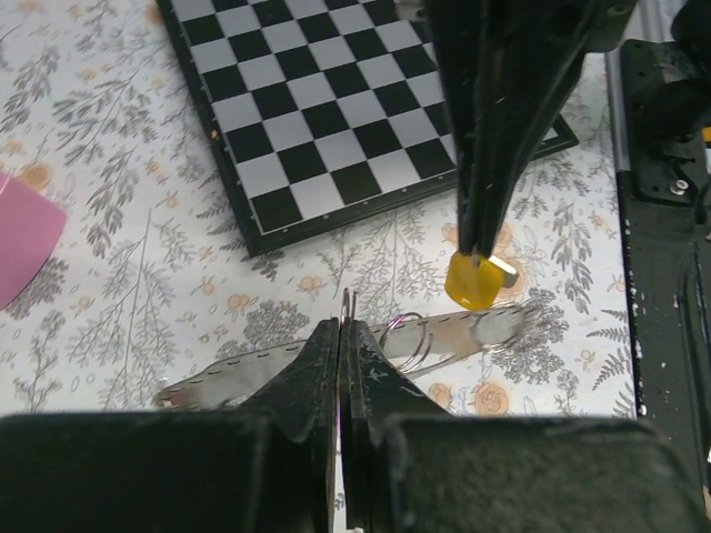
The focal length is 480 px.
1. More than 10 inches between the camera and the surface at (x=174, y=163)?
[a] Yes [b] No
a
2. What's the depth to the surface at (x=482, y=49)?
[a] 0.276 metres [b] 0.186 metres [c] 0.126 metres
c
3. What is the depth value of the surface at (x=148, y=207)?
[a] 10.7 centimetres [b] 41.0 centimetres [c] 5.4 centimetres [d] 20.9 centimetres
b
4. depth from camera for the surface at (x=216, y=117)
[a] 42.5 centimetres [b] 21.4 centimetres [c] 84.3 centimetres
a
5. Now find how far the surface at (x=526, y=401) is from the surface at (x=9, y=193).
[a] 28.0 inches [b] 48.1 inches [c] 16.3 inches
c
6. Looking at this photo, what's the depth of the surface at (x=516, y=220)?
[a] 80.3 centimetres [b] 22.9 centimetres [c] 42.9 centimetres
c
